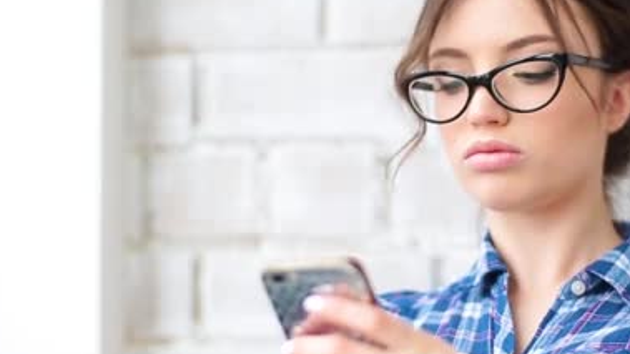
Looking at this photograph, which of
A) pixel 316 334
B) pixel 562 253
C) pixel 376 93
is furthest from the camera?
pixel 376 93

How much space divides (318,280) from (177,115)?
0.60m

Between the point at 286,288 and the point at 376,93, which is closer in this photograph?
the point at 286,288

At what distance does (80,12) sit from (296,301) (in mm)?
616

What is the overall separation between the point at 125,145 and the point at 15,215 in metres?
0.16

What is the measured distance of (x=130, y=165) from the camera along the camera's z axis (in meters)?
1.16

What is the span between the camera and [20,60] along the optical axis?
108 cm

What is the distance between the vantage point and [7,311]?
1.10m

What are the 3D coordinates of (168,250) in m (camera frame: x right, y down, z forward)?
(-0.18, 0.09, 1.15)

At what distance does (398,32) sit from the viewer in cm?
107

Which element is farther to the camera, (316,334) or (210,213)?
(210,213)

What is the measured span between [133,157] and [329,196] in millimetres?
261

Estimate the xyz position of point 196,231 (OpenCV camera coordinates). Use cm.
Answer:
(-15, 7, 114)

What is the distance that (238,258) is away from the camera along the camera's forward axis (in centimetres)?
113

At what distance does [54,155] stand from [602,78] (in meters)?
0.64

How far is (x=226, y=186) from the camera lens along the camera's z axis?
1.13m

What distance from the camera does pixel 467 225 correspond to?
1.06 m

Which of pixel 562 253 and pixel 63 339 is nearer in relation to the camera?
pixel 562 253

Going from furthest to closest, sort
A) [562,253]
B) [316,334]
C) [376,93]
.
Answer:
[376,93] > [562,253] > [316,334]

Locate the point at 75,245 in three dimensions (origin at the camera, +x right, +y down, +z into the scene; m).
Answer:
(-0.28, 0.08, 1.09)

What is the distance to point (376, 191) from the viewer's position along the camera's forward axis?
108cm

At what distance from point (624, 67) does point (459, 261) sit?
0.34 m

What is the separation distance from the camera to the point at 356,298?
584 mm
